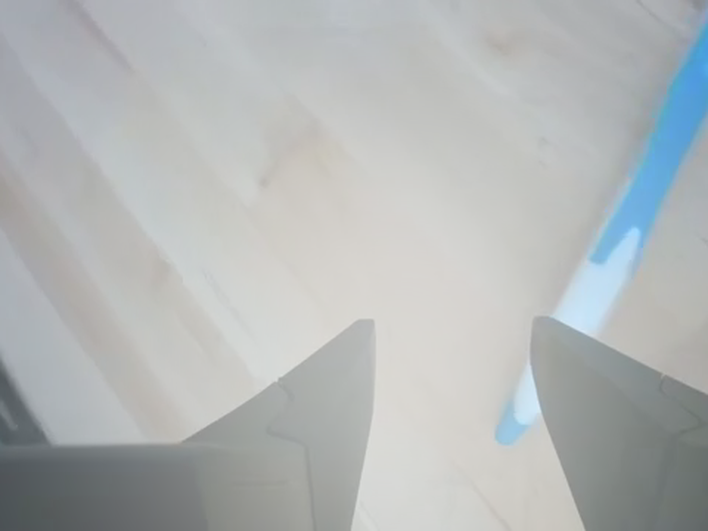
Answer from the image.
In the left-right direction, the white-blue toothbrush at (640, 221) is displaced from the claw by 43 millimetres right.
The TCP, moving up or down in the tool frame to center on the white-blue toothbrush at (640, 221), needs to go 24 millimetres up.
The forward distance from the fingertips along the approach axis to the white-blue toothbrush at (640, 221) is 15 millimetres.
